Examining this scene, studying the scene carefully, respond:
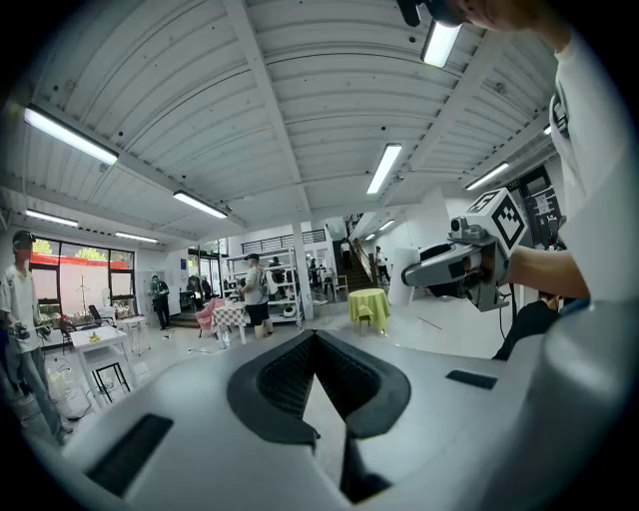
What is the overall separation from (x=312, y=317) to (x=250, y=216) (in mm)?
3129

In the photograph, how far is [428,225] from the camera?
12.120 feet

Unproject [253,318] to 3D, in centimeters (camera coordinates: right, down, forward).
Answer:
(-109.9, 108.3, 235.9)

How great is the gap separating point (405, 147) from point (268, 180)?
2375 millimetres

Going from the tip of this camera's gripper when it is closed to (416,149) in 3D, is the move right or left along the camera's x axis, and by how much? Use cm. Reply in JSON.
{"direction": "right", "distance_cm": 161.7}

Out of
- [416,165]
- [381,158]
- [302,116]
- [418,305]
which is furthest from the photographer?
[418,305]

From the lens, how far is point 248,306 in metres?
2.38

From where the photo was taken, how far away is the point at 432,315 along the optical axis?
236.8cm

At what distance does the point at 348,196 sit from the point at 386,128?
1.98 m

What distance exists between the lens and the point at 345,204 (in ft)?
12.95

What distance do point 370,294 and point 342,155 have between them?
221.6cm

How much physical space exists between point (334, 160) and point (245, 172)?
1.45 m

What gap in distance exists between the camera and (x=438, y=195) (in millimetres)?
3052

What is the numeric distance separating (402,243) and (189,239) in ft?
22.69

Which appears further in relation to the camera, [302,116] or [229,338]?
[229,338]

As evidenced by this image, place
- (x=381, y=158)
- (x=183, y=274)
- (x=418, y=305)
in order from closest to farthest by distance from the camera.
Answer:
1. (x=381, y=158)
2. (x=418, y=305)
3. (x=183, y=274)

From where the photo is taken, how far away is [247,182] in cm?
235.0

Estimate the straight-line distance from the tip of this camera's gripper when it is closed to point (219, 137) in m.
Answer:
2.24

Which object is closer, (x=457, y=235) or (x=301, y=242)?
(x=457, y=235)

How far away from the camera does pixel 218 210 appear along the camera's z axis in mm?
2420

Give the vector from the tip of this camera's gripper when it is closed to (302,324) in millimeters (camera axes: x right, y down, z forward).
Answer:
(-364, 1555, 3201)

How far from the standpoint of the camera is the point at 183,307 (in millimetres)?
4376

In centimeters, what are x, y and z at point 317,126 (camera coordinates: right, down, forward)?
(-0.4, -156.7, 148.8)

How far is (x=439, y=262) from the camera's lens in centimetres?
14.6

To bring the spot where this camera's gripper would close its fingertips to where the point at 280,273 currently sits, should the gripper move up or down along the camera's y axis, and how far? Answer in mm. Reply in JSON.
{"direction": "down", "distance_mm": 397}

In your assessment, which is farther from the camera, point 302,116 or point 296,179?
point 296,179

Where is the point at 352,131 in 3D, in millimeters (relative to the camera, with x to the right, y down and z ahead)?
(463, -1624, 1605)
